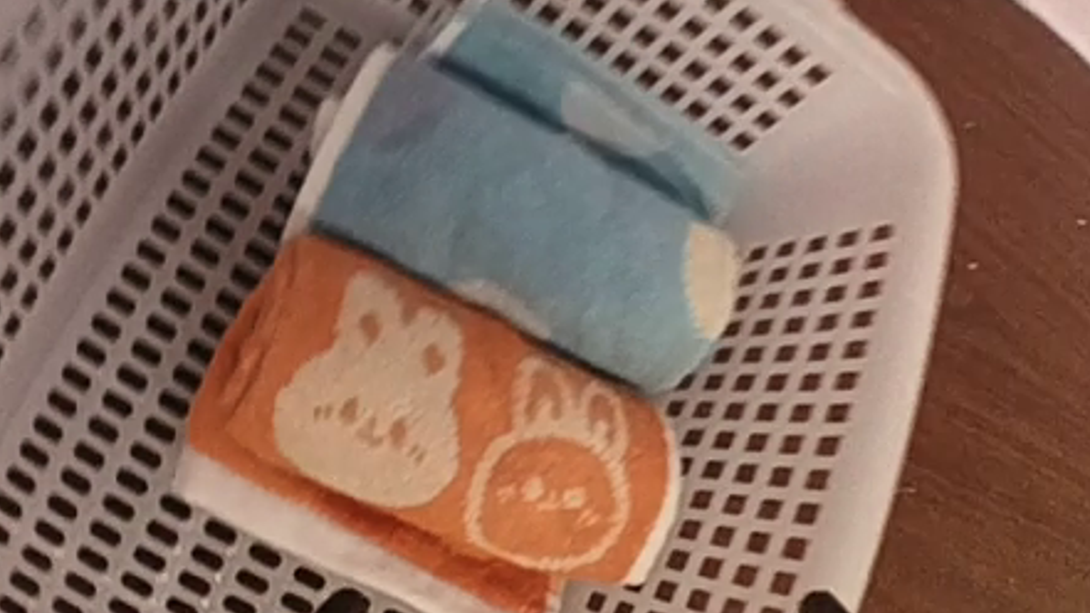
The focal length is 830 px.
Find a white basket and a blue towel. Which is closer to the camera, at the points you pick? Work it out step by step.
White basket: at (3, 285), depth ~ 20.3 cm
Blue towel: at (433, 174), depth ~ 23.2 cm
Comparison: 20.3 < 23.2
Closer: white basket
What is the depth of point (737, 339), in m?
0.28
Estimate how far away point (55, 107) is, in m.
0.20
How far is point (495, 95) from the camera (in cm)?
28.2
